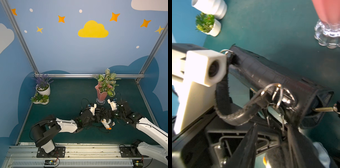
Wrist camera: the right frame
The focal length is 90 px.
**Could you estimate how far the black glossy bag at (274, 76) is from the fingertips of the gripper in centimeters? Reply in plain English.**
About 6.9 cm from the black glossy bag at (274, 76).

